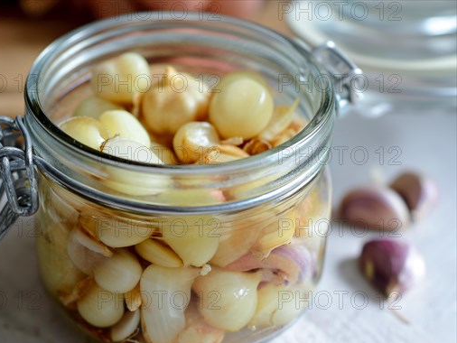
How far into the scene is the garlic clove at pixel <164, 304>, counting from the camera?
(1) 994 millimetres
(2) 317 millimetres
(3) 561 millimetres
(2) 317 millimetres

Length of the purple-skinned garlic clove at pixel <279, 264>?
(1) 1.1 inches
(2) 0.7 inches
(1) 1.1 inches

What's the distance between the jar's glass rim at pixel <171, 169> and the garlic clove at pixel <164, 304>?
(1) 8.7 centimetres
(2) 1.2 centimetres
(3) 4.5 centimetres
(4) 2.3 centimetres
(3) 4.5 centimetres

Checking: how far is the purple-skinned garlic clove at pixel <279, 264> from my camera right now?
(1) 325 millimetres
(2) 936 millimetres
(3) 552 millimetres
(1) 325 millimetres

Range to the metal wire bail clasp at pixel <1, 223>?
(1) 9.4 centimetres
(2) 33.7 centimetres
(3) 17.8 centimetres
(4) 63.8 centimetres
(2) 33.7 centimetres

